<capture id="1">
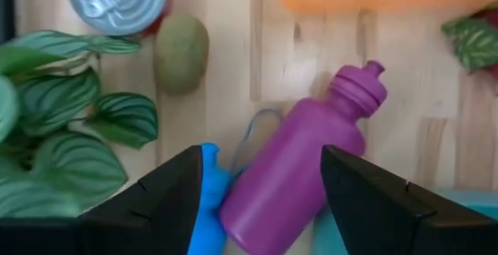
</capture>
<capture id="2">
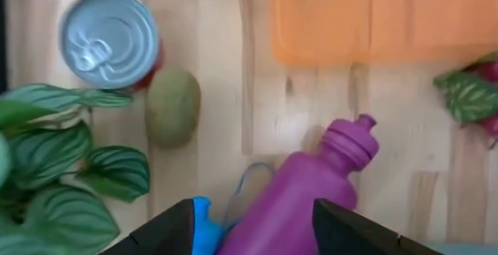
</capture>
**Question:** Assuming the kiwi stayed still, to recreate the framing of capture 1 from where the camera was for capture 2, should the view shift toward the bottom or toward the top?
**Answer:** toward the bottom

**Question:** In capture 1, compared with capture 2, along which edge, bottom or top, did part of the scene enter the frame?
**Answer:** bottom

